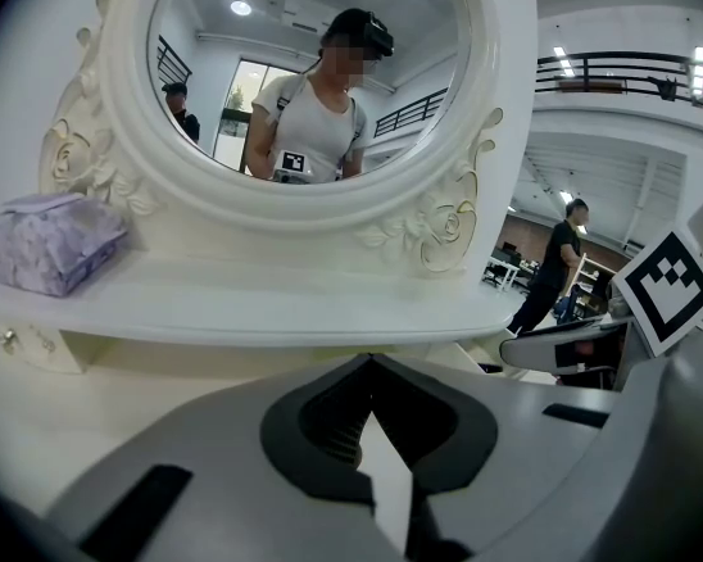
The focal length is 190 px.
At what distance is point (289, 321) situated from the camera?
0.15 m

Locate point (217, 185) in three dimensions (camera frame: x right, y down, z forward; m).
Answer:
(-0.128, -0.086, 0.151)

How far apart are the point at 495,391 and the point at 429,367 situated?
1.36 inches

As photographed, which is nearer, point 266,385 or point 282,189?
point 266,385

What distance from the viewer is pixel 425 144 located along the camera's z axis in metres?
0.20

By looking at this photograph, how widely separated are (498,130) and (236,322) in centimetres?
45.6

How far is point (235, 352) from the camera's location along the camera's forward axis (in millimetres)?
206

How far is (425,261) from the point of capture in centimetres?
28.8

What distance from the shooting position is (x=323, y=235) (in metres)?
0.22

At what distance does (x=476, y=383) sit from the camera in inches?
2.79

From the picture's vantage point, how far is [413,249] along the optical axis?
0.27 meters

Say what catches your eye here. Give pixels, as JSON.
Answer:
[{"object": "purple packet", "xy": [44, 243]}]

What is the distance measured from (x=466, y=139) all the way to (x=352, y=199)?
7.60 inches

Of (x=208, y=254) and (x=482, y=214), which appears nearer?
(x=208, y=254)

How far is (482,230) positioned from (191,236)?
18.98 inches

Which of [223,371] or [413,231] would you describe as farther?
[413,231]

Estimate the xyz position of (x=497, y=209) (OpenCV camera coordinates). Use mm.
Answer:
(323, -154, 344)

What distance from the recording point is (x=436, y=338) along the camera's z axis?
0.18 meters
